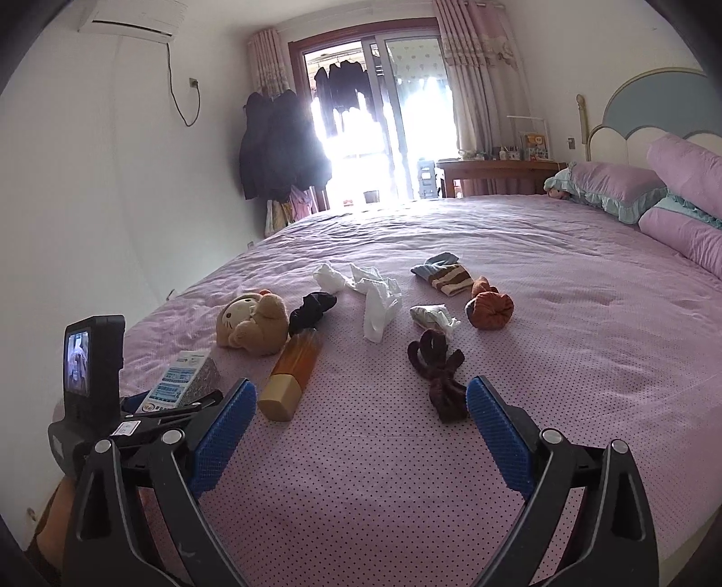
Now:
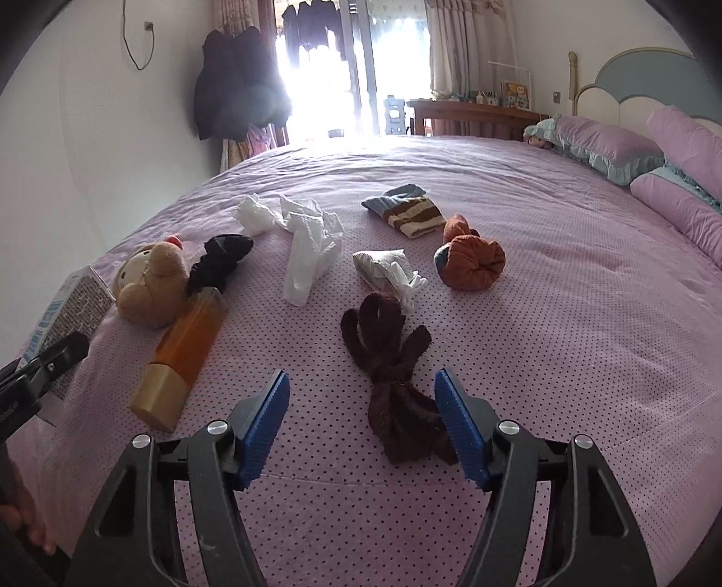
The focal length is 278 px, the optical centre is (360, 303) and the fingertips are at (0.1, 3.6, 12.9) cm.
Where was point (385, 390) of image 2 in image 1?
[438, 382]
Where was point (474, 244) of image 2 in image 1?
[491, 297]
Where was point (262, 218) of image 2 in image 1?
[337, 281]
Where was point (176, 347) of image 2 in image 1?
[295, 364]
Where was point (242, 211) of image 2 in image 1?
[321, 275]
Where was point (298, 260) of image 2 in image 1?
[372, 312]
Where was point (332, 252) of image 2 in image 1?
[395, 307]
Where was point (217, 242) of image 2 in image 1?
[313, 297]
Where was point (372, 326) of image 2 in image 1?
[428, 350]
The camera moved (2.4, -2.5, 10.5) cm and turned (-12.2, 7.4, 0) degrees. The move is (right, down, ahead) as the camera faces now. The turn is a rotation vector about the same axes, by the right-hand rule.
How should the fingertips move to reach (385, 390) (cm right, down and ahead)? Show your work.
Match in image 1: (438, 382)
Lens distortion: small
With the camera's turn undone = (438, 382) rotated by (12.2, -7.4, 0) degrees = (398, 319)
Disparity in y = 319 - 390 = -71 px
Pixels from centre = 319 - 303 = 16 px
Depth = (focal length * move down - pixels from centre * move ahead) / disparity = (278 * (-2.5) - 16 * 10.5) / (-71) = (-695 - 168) / (-71) = -863 / (-71) = 12.2 cm
Right of the camera ~ 1.2 cm
Down from the camera ~ 4.0 cm
Offset = (right, down, depth) - fingertips = (1.2, 4.0, 12.2) - (0.1, 3.6, 12.9) = (1.1, 0.4, -0.7) cm
Between the fingers? yes
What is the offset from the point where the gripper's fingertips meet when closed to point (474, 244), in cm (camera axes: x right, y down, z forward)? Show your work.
Match in image 1: (491, 297)
Lens distortion: too large to triangulate
Depth ~ 19.9 cm
Right of the camera ~ 8.8 cm
Down from the camera ~ -4.6 cm
Offset = (right, down, depth) - fingertips = (8.8, -4.6, 19.9) - (0.1, 3.6, 12.9) = (8.7, -8.2, 7.0) cm
Between the fingers? no
